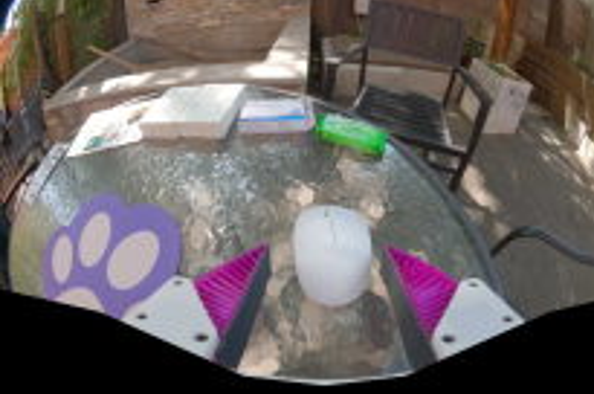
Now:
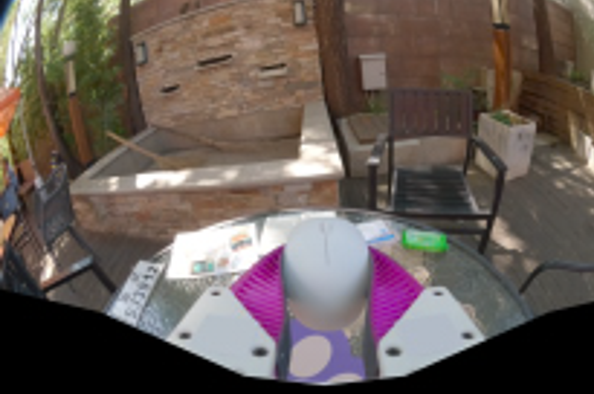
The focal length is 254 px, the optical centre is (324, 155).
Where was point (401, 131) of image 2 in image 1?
[377, 44]
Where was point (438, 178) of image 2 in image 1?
[413, 103]
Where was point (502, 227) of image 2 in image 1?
[477, 178]
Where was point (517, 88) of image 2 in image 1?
[518, 52]
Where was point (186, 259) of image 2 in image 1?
[87, 135]
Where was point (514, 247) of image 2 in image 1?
[487, 205]
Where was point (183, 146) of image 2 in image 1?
[162, 56]
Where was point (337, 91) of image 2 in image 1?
[325, 9]
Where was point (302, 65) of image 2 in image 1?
out of view
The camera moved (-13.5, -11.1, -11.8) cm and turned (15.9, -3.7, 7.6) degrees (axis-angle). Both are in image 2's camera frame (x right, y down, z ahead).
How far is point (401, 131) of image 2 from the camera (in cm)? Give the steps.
Match in image 1: (377, 44)
Lens distortion: too large to triangulate
Depth: about 132.4 cm
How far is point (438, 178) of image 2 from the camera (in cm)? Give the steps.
Match in image 1: (413, 103)
Lens distortion: too large to triangulate
Depth: about 123.4 cm
